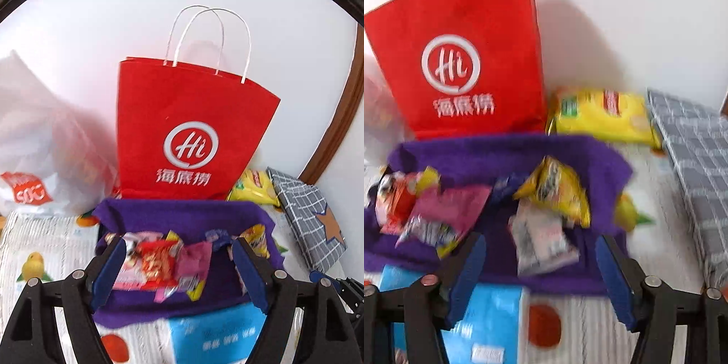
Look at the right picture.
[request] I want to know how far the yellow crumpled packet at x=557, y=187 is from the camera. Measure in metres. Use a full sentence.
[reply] In camera coordinates, the yellow crumpled packet at x=557, y=187 has a depth of 0.220m.
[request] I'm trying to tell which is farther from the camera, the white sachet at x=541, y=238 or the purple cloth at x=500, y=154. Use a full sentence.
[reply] Between the purple cloth at x=500, y=154 and the white sachet at x=541, y=238, the one that lies farther from the camera is the purple cloth.
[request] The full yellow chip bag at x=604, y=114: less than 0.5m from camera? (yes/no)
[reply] Yes
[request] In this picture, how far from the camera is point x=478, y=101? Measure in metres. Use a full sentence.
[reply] The camera is separated from point x=478, y=101 by 0.276m.
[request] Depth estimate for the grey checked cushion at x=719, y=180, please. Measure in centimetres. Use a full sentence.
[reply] Measured from the camera, the grey checked cushion at x=719, y=180 is 26.5cm away.
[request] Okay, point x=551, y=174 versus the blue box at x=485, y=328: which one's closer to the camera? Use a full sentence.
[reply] Between the blue box at x=485, y=328 and point x=551, y=174, the nearer to the camera turns out to be the blue box at x=485, y=328.
